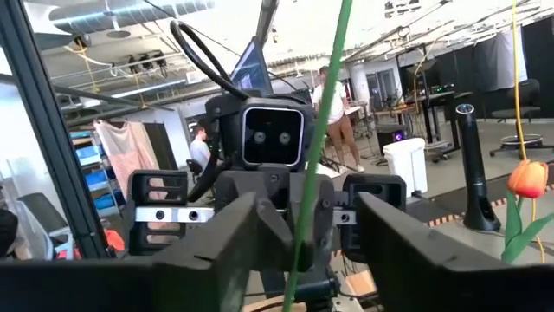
The arm brings its fingertips to the green stem @ (308, 195) by translating the gripper 0.0 centimetres right, 0.2 centimetres up and 0.3 centimetres forward.
